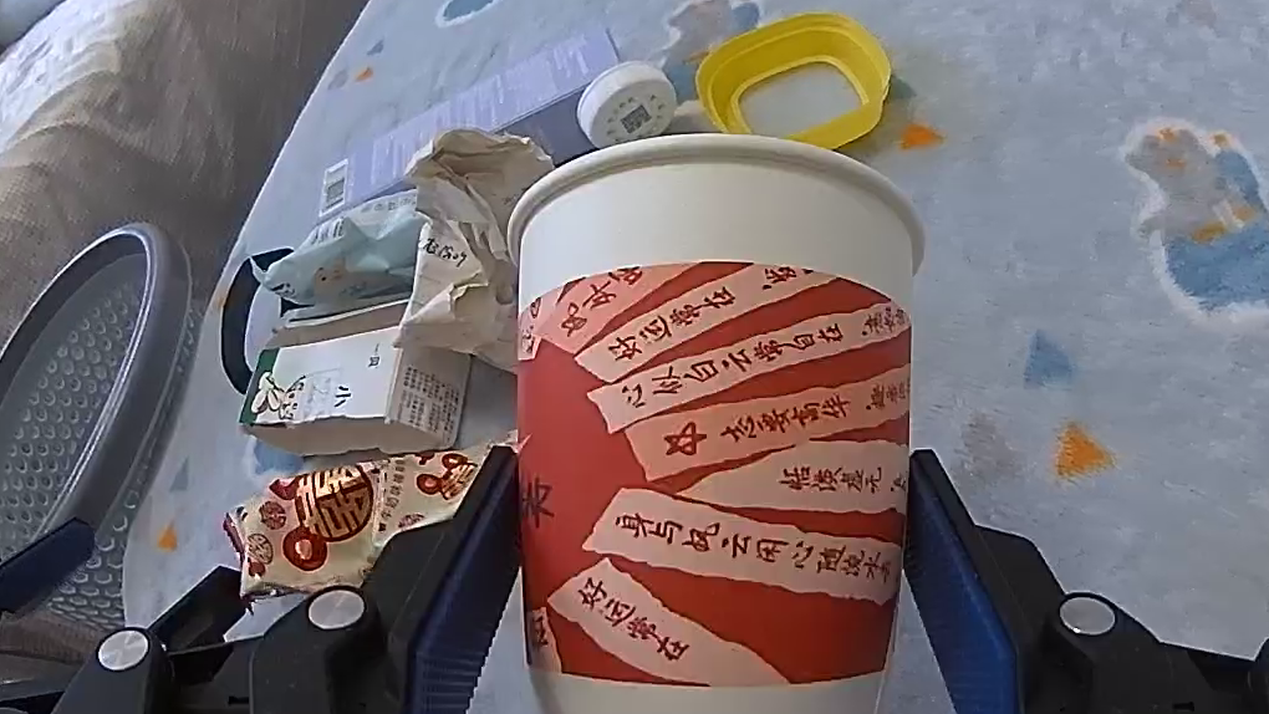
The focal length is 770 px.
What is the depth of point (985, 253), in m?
0.233
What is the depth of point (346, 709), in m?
0.060
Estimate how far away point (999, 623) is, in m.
0.072
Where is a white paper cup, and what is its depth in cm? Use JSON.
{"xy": [714, 294], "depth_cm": 9.4}
